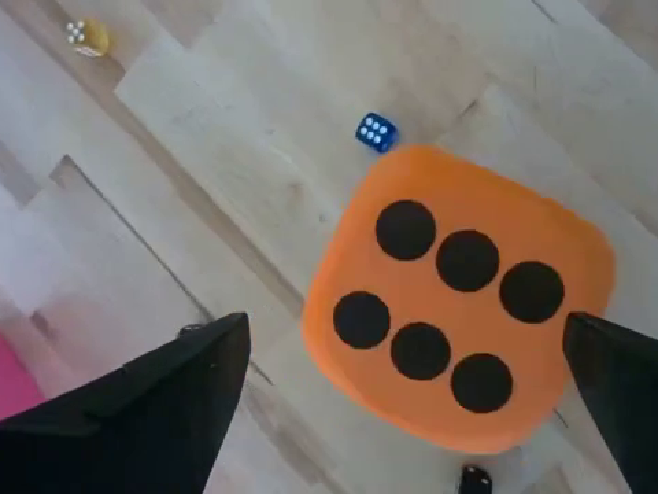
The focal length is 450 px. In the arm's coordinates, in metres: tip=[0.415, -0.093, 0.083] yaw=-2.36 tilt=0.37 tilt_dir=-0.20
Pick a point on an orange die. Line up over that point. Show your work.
Orange die: pixel (459, 319)
Going straight down, the gripper lands at: (417, 316)
Error right in the picture ~ 0.012 m
Error up in the picture ~ -0.001 m
Picture right, in the arm's axes = (cos(yaw), sin(yaw)) = (cos(-2.36), sin(-2.36)) = (-0.710, -0.704)
Picture up, in the arm's axes = (-sin(yaw), cos(yaw)) = (0.704, -0.710)
Move = error right * picture right + error up * picture up = 0.012 * (-0.710, -0.704) + (-0.001) * (0.704, -0.710) = (-0.009, -0.008) m
New position = tip + move = (0.415, -0.093) + (-0.009, -0.008) = (0.406, -0.101) m
Length of the move = sqrt((-0.009)**2 + (-0.008)**2) = 0.012 m
Lined up already (within 0.02 m)? 0.012 < 0.02, so yes
